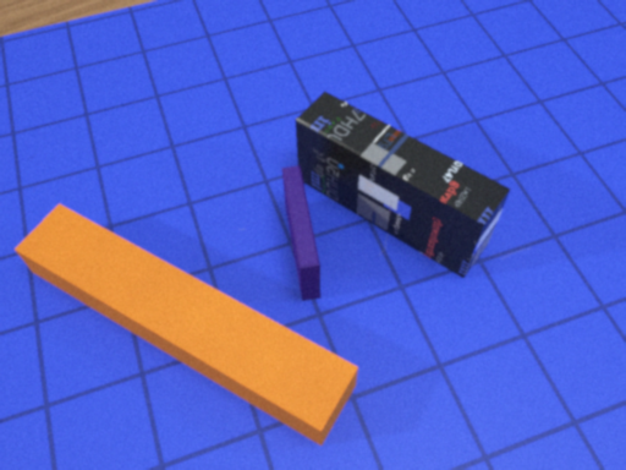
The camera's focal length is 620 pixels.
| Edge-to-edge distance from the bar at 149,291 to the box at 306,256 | 21 mm |
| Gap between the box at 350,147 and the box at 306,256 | 10 mm |
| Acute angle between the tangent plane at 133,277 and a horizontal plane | 0 deg |
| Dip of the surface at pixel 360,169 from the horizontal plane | 90 deg |
